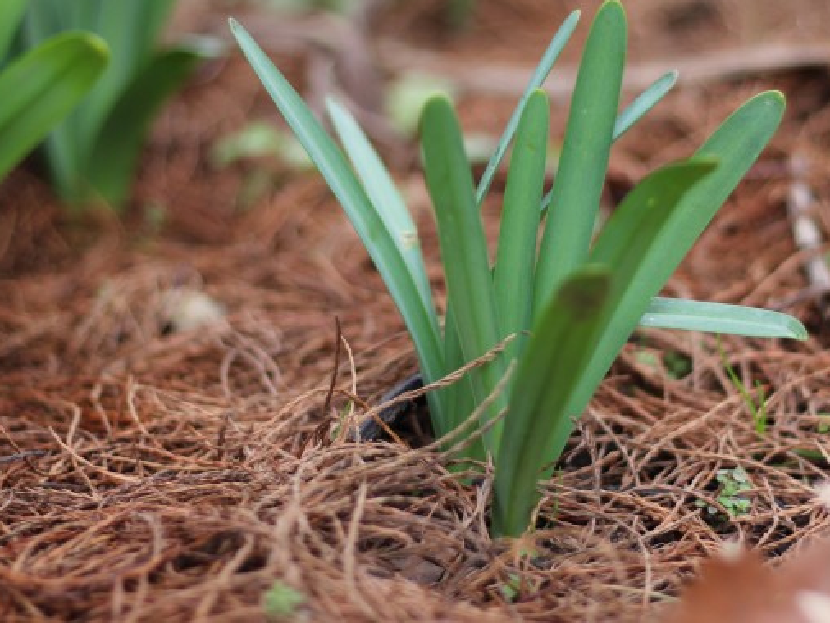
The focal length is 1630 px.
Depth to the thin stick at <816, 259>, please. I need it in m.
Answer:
0.65 m.
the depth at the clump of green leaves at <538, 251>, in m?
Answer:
0.51 m.
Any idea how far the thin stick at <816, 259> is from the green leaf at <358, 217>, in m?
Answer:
0.23 m.
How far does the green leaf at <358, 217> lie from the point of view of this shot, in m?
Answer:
0.50 m.
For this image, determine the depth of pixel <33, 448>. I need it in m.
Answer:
0.54 m.
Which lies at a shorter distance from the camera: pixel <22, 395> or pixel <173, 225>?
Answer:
Pixel <22, 395>.
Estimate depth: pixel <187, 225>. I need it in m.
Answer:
0.74 m.
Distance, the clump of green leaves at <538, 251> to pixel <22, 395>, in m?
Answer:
0.20 m.
